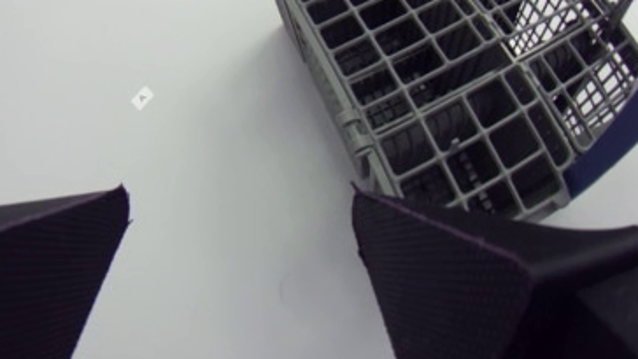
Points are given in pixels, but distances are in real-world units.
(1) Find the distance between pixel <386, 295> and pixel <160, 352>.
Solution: 22.6 centimeters
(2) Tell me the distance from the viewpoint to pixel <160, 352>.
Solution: 25.3 centimeters
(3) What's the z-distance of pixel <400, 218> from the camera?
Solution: 8.4 centimeters
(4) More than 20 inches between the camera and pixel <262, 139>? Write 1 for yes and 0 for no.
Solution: 0
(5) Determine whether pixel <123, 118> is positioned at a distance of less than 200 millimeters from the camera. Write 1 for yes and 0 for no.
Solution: 0
